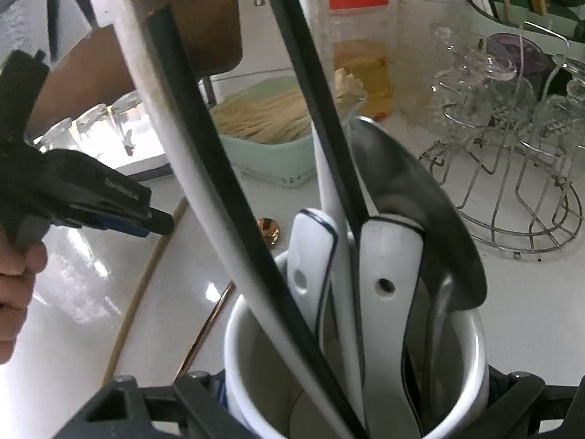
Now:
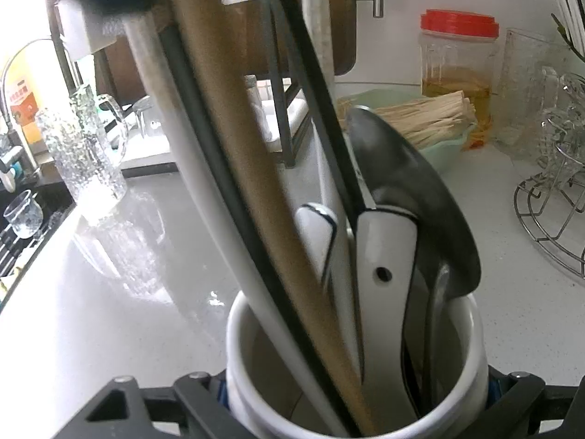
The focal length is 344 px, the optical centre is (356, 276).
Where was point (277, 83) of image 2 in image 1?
hidden
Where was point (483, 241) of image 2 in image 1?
hidden
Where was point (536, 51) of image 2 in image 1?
[430, 12]
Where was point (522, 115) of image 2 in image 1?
[422, 80]
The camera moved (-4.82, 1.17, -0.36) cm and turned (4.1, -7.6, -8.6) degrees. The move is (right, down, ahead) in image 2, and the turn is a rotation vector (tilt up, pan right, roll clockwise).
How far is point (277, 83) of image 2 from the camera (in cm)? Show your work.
Match in image 1: hidden, so can't triangulate
Depth ≈ 29.3 cm
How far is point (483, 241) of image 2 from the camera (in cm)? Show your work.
Match in image 1: hidden, so can't triangulate
Depth ≈ 28.3 cm
